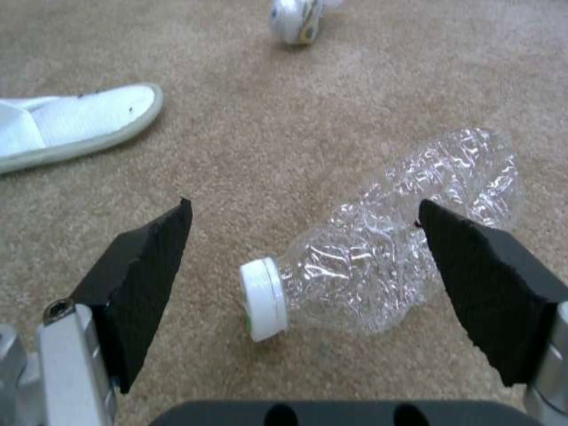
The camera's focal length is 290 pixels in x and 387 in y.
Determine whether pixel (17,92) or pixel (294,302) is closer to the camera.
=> pixel (294,302)
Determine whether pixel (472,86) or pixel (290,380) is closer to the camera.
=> pixel (290,380)
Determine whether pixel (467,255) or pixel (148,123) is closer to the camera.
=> pixel (467,255)
